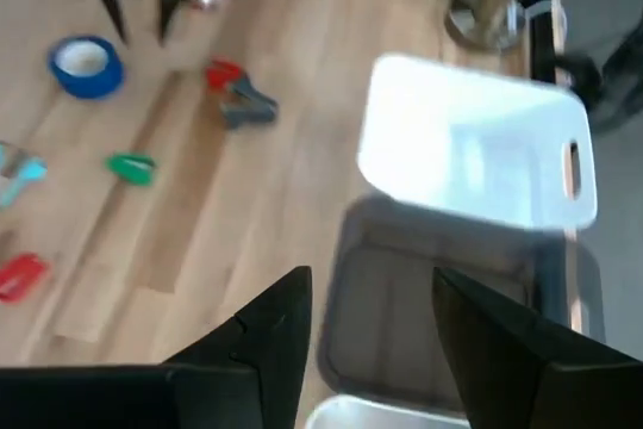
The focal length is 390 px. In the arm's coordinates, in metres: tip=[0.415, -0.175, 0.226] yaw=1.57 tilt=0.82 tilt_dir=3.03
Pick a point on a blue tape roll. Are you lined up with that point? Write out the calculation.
Blue tape roll: pixel (86, 66)
Going straight down, the gripper lands at: (320, 360)
Gap right in the image ≈ -0.243 m
Gap up in the image ≈ 0.266 m
Image right, in the arm's axes = (cos(yaw), sin(yaw)) = (cos(1.57), sin(1.57)) = (0.001, 1.000)
Image up, in the arm's axes = (-sin(yaw), cos(yaw)) = (-1.000, 0.001)
Move = gap right × image right + gap up × image up = -0.243 × (0.001, 1.000) + 0.266 × (-1.000, 0.001) = (-0.266, -0.243) m
Target = tip + move = (0.415, -0.175) + (-0.266, -0.243) = (0.149, -0.418) m
Distance to move = √((-0.266)² + (-0.243)²) = 0.360 m
Lined up (within 0.02 m)? 0.360 ≥ 0.02, so no
